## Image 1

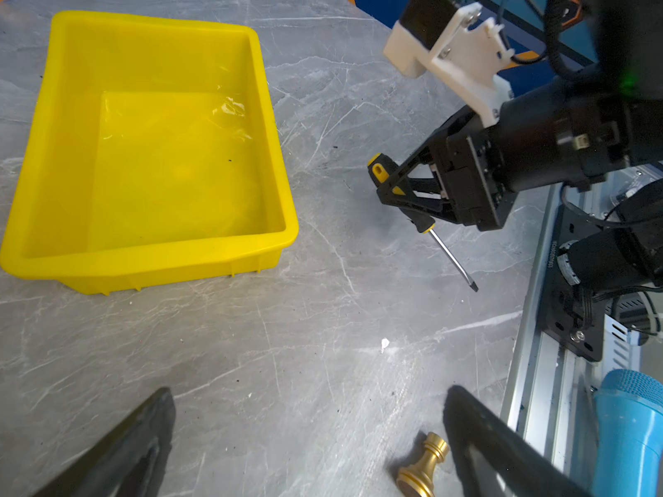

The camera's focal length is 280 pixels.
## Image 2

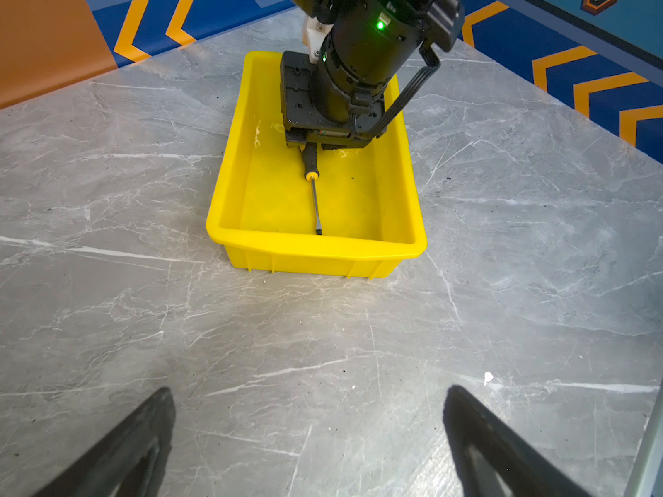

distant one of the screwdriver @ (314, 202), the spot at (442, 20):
screwdriver @ (314, 202)
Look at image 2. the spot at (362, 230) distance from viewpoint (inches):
12.5
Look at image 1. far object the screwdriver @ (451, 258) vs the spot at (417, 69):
screwdriver @ (451, 258)
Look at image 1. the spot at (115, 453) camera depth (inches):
2.5
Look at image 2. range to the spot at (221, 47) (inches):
17.2
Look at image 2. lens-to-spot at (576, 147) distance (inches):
17.7
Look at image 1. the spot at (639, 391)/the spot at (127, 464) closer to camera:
spot at (127, 464)
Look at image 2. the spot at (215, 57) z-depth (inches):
16.7
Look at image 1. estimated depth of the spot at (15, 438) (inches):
6.8
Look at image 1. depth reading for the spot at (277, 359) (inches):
9.3
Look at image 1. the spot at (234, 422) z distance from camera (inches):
8.3
